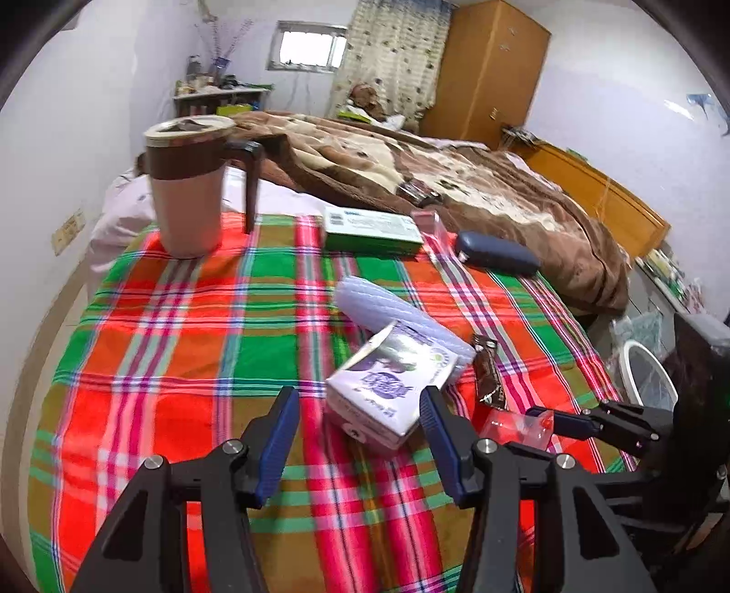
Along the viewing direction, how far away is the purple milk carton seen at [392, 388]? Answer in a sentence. The depth of the purple milk carton seen at [392, 388] is 0.142 m.
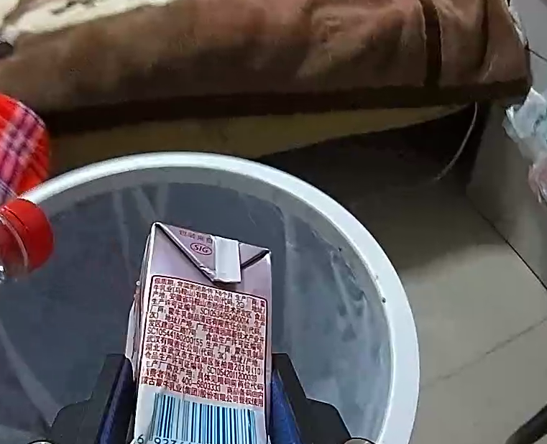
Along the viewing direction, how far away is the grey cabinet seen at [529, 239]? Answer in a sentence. The depth of the grey cabinet seen at [529, 239] is 0.818 m.
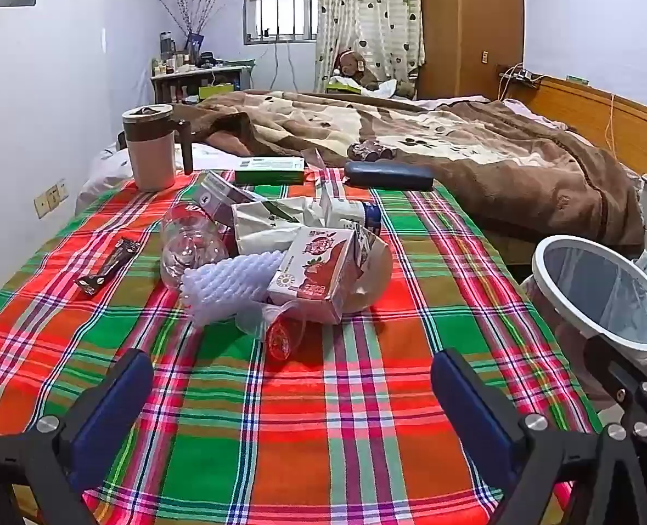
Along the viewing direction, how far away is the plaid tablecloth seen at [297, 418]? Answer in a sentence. The depth of the plaid tablecloth seen at [297, 418] is 0.192 m.
